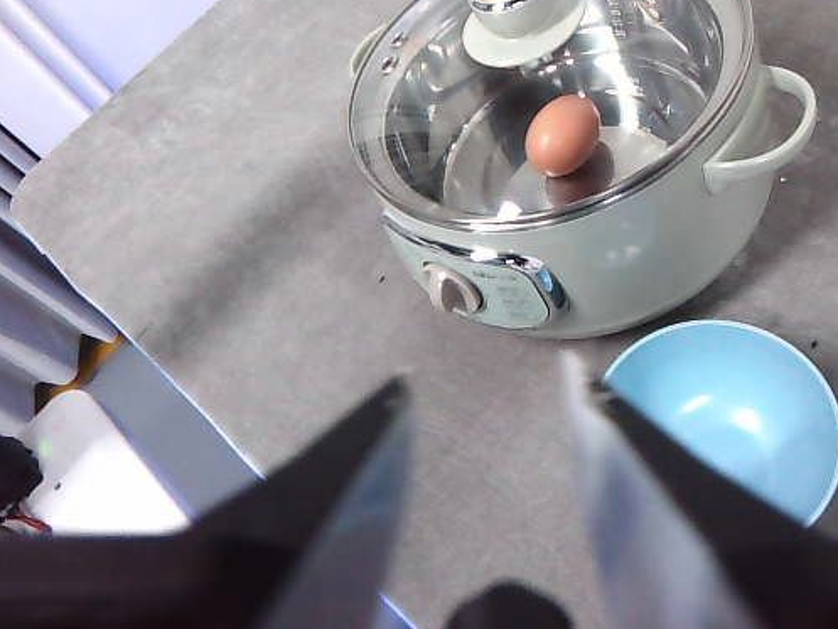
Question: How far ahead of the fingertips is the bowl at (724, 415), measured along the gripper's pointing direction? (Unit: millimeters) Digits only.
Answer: 237

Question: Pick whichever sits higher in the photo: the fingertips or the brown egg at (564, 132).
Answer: the brown egg at (564, 132)

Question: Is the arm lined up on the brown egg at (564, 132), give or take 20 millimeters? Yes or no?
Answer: no

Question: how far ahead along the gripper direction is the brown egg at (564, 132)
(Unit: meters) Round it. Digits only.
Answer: 0.35

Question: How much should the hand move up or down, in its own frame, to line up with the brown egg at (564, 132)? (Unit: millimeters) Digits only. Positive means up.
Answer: -35

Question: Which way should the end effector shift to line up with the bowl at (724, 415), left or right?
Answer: right

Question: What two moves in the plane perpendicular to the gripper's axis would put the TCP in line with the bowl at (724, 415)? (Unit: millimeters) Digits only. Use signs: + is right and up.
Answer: 124, -166

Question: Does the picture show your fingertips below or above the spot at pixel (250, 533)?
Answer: above

